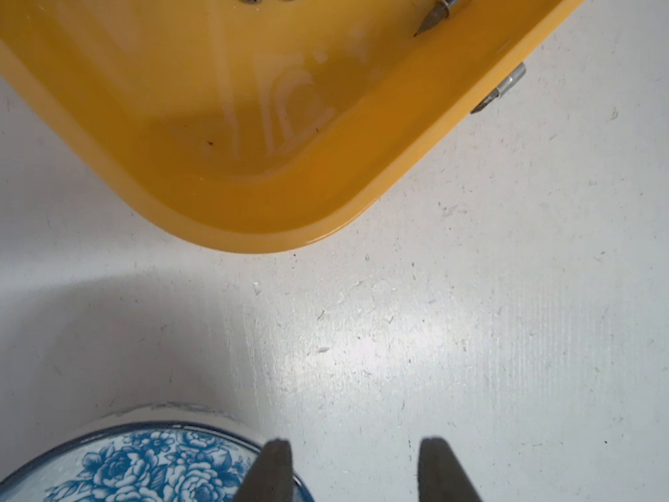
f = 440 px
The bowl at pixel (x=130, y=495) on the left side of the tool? yep
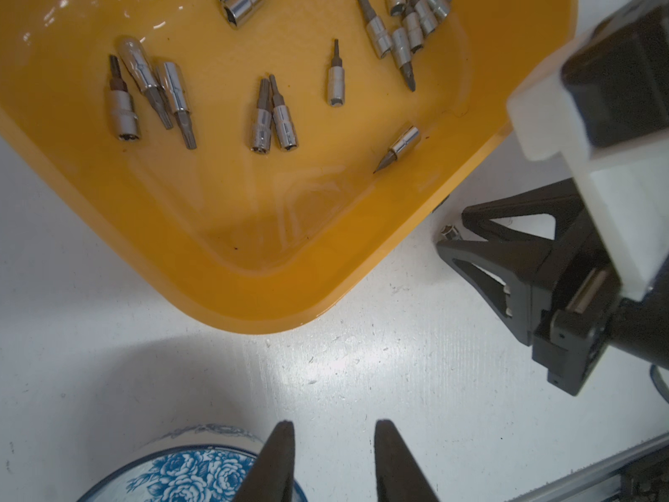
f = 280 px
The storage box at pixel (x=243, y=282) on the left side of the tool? yep
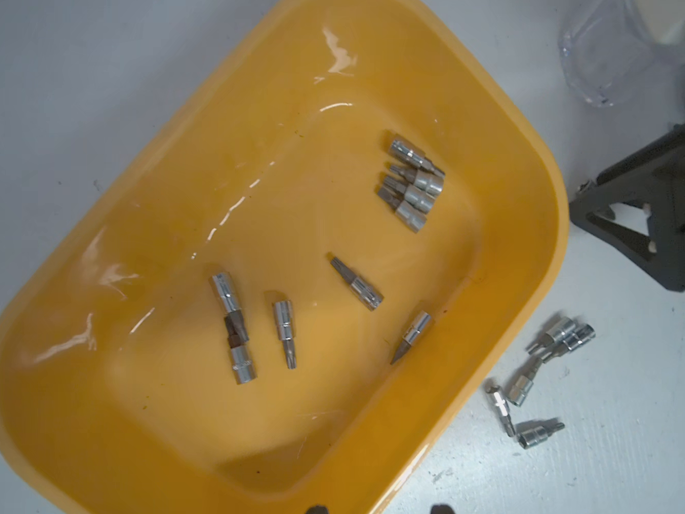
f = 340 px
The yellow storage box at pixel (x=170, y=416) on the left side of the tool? yep
